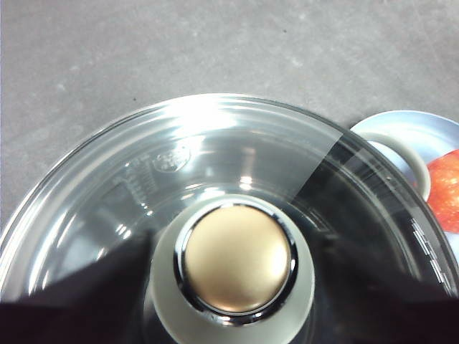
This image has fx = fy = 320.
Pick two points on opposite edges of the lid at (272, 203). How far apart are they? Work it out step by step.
True span ≈ 23.1 cm
Opposite edges: (22, 203), (424, 203)
Span in the image = 424 − 22 = 402 px
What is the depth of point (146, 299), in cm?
8.0
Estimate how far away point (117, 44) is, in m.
0.428
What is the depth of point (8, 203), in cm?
32.6
